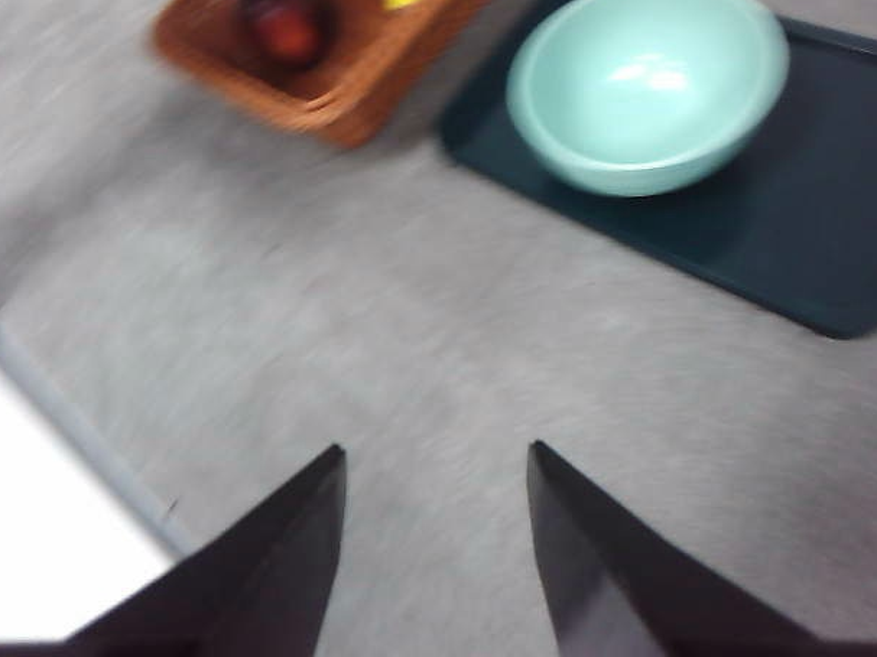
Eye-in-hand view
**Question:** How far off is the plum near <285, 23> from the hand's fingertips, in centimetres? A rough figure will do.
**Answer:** About 38cm straight-line.

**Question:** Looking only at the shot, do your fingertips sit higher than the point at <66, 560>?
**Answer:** Yes.

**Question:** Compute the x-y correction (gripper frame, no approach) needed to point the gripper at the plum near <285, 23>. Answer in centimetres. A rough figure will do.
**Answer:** You'd move 10cm to the left and 9cm up.

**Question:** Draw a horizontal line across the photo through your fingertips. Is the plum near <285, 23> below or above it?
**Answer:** The plum near <285, 23> appears above the fingertips in the photo.

